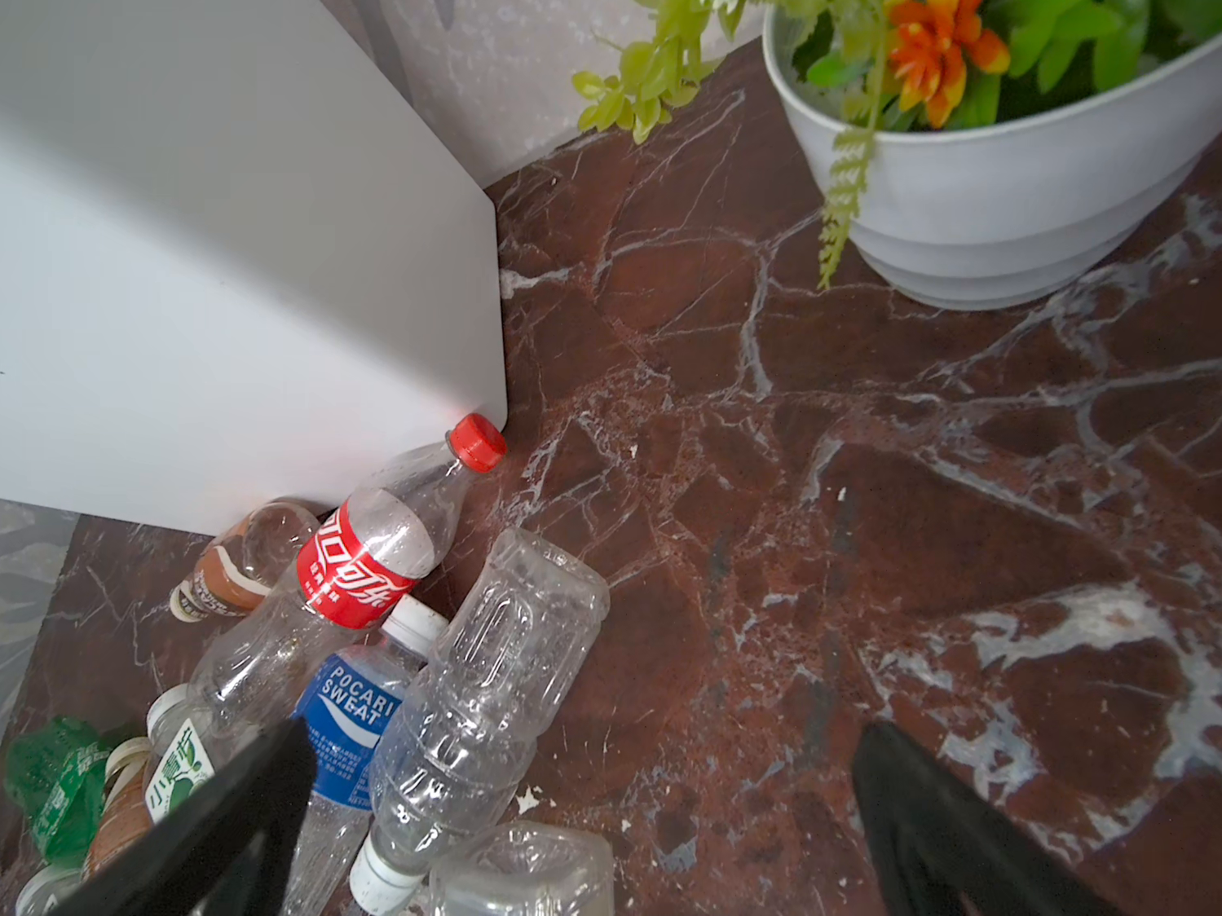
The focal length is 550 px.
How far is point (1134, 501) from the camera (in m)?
0.184
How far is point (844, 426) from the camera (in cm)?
24.0
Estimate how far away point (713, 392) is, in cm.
27.9
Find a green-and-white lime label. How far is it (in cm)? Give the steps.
Location: (185, 768)
Edges: (152, 819), (201, 743)
Size in pixels = sqrt((201 - 152)**2 + (819 - 743)**2) = 90 px
Physical size ~ 5.4 cm
Distance = focal length * physical size / size in pixels = 550 * 5.4 / 90 = 33.0 cm
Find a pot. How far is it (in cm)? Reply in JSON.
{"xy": [1000, 208], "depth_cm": 15.4}
